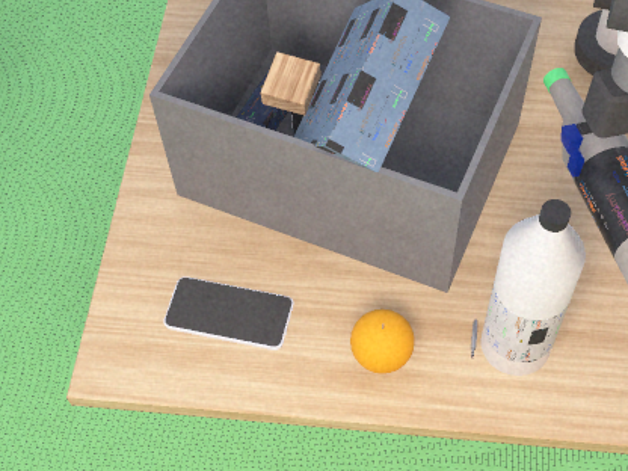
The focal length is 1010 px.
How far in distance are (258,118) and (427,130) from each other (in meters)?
0.24

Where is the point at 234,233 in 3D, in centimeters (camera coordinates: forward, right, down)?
(137.5, -10.8, -0.3)

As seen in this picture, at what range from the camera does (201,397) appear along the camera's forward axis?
1.25 metres

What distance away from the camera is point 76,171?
2.45 m

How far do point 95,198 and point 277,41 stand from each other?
102.3cm

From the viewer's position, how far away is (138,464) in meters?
2.07

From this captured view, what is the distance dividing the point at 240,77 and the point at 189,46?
20.5cm

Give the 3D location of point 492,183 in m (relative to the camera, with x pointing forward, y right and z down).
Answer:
(1.389, 0.247, -0.072)

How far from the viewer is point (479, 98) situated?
1.43 m

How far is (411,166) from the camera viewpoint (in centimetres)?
141.7

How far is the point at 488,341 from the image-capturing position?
1229 millimetres

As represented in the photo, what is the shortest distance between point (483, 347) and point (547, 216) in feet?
0.99

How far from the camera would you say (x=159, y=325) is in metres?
1.31

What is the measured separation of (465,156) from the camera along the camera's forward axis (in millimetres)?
1422

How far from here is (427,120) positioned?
1.46 meters

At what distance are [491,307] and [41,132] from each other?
164.4 centimetres

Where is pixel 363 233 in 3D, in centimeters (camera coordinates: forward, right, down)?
(127.9, 6.2, -0.3)

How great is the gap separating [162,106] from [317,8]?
0.31m
